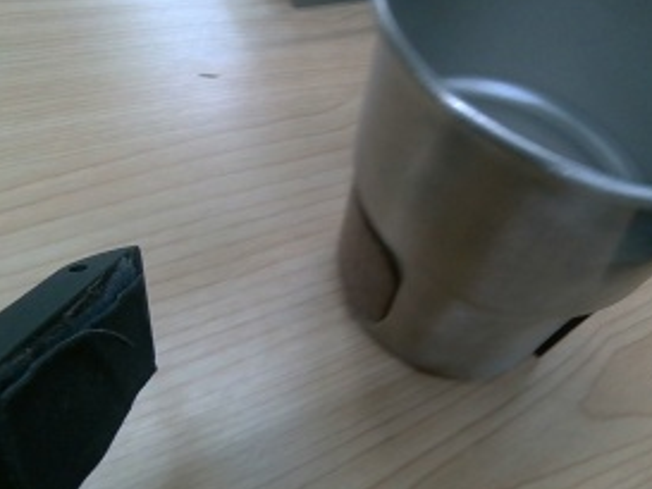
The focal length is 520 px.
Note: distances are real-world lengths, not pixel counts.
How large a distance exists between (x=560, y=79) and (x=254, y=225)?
0.321 ft

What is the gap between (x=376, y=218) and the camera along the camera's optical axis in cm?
11.0

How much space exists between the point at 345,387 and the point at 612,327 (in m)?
0.085

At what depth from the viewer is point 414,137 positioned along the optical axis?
0.283ft

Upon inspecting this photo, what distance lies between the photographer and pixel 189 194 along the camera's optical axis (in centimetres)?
16.8

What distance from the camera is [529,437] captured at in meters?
0.133

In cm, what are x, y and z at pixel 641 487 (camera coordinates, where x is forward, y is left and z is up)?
(12.8, -8.2, -6.3)

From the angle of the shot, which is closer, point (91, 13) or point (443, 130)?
point (443, 130)

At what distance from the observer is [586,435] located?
13.5cm

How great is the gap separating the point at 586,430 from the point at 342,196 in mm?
100

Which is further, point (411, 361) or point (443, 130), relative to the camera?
point (411, 361)

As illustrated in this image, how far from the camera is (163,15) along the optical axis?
21.7 cm

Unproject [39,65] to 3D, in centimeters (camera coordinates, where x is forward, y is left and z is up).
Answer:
(19.4, 10.4, 6.5)

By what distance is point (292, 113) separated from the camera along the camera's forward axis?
0.192 metres

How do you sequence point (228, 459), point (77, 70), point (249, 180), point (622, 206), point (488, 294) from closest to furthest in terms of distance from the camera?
1. point (622, 206)
2. point (488, 294)
3. point (228, 459)
4. point (249, 180)
5. point (77, 70)

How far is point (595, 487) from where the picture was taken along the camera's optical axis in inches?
5.01

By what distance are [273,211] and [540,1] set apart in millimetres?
95

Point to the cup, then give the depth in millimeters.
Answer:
(564, 199), 75 millimeters
